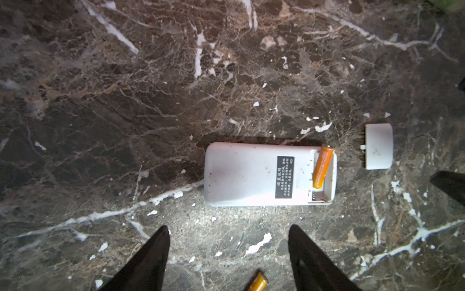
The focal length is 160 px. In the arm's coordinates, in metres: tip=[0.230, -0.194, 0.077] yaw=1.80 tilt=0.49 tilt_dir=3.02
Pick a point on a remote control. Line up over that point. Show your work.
Remote control: at (269, 173)
Where the gripper would land: (215, 202)
Error right in the picture ≈ 0.049 m
Error up in the picture ≈ 0.022 m
Picture right, in the arm's axes = (cos(yaw), sin(yaw)) = (cos(1.80), sin(1.80)) = (-0.227, 0.974)
Picture up, in the arm's axes = (-sin(yaw), cos(yaw)) = (-0.974, -0.227)
Move = error right × picture right + error up × picture up = 0.049 × (-0.227, 0.974) + 0.022 × (-0.974, -0.227) = (-0.033, 0.043) m
New position = tip + move = (0.230, -0.194) + (-0.033, 0.043) = (0.197, -0.151) m
Length of the move = √((-0.033)² + 0.043²) = 0.054 m
Already lined up (within 0.02 m)? 0.054 ≥ 0.02, so no
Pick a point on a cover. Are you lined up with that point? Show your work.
Cover: at (378, 146)
Where the gripper would land: (215, 202)
Error right in the picture ≈ 0.188 m
Error up in the picture ≈ 0.043 m
Picture right, in the arm's axes = (cos(yaw), sin(yaw)) = (cos(1.80), sin(1.80)) = (-0.227, 0.974)
Picture up, in the arm's axes = (-sin(yaw), cos(yaw)) = (-0.974, -0.227)
Move = error right × picture right + error up × picture up = 0.188 × (-0.227, 0.974) + 0.043 × (-0.974, -0.227) = (-0.085, 0.173) m
New position = tip + move = (0.230, -0.194) + (-0.085, 0.173) = (0.145, -0.021) m
Length of the move = √((-0.085)² + 0.173²) = 0.193 m
Lined up (within 0.02 m)? 0.193 ≥ 0.02, so no
